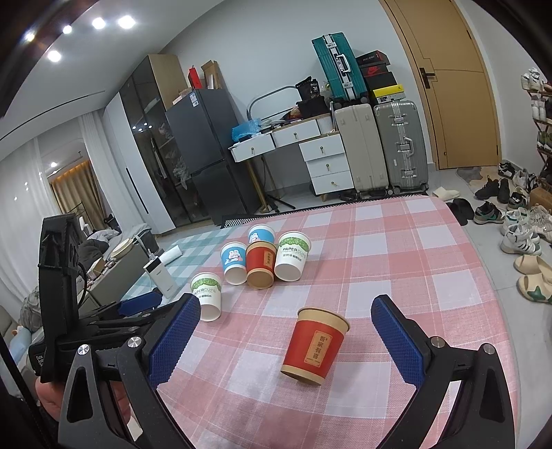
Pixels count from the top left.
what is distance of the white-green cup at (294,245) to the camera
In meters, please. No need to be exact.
It's 0.42m away.
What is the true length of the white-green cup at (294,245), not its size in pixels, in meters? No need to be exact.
About 0.10m.
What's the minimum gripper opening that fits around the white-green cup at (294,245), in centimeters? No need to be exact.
Around 6cm, I'd say.
